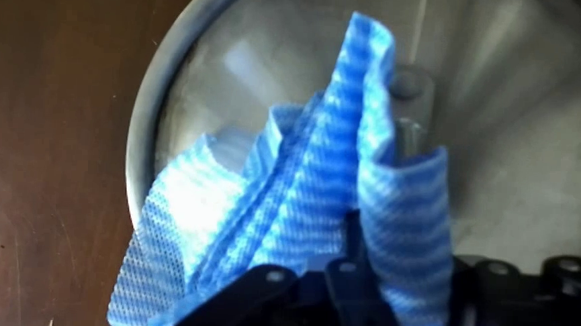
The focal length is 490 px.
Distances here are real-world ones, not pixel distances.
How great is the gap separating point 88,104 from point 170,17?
63 millimetres

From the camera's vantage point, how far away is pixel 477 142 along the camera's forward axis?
181mm

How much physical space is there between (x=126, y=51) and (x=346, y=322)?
201mm

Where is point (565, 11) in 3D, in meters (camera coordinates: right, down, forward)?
(0.091, -0.050, 0.168)

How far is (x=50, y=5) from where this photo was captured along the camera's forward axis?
243mm

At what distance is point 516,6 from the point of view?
166 mm

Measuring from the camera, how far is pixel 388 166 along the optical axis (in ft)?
0.430

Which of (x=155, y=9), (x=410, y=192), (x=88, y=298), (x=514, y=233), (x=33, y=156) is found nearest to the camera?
(x=410, y=192)

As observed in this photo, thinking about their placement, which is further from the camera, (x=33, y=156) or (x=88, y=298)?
(x=88, y=298)

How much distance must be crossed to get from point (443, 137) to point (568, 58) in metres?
0.049

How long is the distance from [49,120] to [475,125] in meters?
0.211

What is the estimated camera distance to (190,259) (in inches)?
6.62

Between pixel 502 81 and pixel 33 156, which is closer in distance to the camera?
pixel 502 81

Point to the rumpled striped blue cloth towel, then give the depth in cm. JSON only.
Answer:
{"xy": [295, 214], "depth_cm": 14.9}

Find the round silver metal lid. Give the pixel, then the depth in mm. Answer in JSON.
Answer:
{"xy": [543, 133], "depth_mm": 182}

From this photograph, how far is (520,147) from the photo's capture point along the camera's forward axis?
0.600ft

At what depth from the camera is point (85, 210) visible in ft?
0.919

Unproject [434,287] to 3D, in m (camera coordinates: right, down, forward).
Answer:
(0.036, 0.031, 0.123)

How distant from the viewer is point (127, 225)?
11.18 inches
